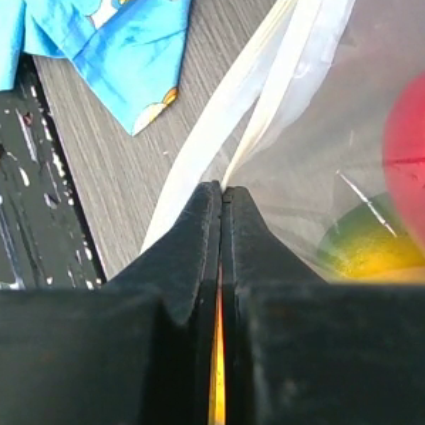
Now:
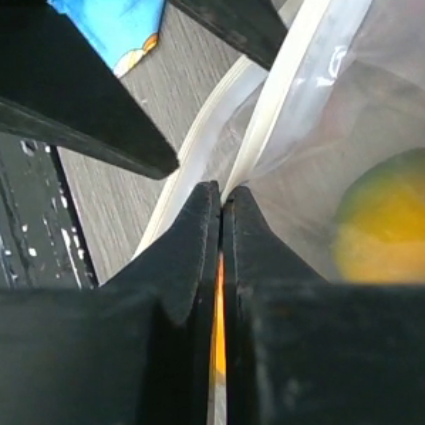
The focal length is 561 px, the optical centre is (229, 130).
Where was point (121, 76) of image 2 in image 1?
[142, 128]
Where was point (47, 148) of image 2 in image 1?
[70, 201]
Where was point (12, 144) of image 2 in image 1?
[35, 197]
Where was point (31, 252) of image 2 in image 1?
hidden
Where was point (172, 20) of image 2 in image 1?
[190, 73]
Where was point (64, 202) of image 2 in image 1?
[89, 254]
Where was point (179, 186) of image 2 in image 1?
hidden
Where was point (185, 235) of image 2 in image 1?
on the gripper
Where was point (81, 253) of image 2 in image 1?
hidden
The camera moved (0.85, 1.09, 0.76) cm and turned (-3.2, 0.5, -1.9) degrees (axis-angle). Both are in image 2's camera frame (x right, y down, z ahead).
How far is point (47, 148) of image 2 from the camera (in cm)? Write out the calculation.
Same point in image 1: (70, 201)
Lens distortion: small
Corrected for the turn = (70, 201) rotated by (3.2, -0.5, 1.9) degrees = (64, 164)
Shift in x = 64 − 47 = 17 px
Pixels from centre = 64 − 229 = -165 px
Depth = (focal length × move right − pixels from centre × move ahead) ÷ shift = (561 × 0.85 − (-165) × 0.76) ÷ 17 = (476.85 − (-125.4)) ÷ 17 = 602.25 ÷ 17 = 35.4 cm
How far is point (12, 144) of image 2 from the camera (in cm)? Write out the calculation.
Same point in image 1: (35, 197)
Lens distortion: small
Corrected for the turn = (35, 197) rotated by (3.2, -0.5, 1.9) degrees = (29, 159)
Shift in x = 29 − 12 = 17 px
Pixels from centre = 29 − 229 = -200 px
Depth = (focal length × move right − pixels from centre × move ahead) ÷ shift = (561 × 0.85 − (-200) × 0.76) ÷ 17 = (476.85 − (-152)) ÷ 17 = 628.85 ÷ 17 = 37.0 cm
